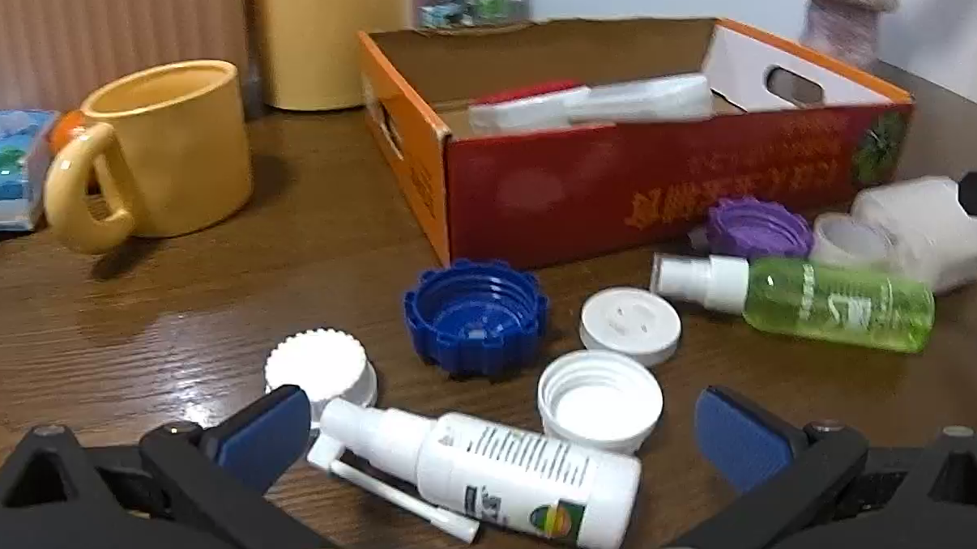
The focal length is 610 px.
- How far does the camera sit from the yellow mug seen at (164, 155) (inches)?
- Depth: 11.0 inches.
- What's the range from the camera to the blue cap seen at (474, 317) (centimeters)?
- It's roughly 24.2 centimeters from the lens.
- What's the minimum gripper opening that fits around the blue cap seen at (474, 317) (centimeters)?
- It's about 5.4 centimeters across.
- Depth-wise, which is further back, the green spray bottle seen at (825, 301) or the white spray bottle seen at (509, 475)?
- The green spray bottle.
